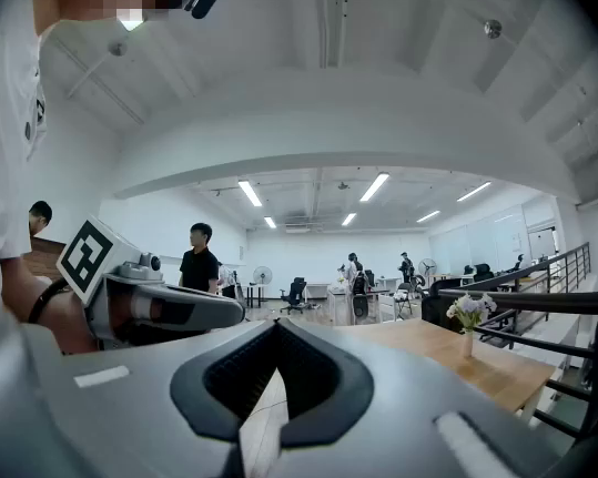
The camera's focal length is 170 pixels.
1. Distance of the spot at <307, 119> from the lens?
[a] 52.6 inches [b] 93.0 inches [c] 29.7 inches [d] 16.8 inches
a
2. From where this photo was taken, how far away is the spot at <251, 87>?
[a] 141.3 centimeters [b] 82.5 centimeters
a
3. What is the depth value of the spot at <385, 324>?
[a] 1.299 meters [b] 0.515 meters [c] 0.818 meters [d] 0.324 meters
a
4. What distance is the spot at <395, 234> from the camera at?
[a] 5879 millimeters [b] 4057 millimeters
a
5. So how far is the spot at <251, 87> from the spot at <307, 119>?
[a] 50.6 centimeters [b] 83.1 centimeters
b
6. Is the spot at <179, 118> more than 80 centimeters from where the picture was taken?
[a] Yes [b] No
a
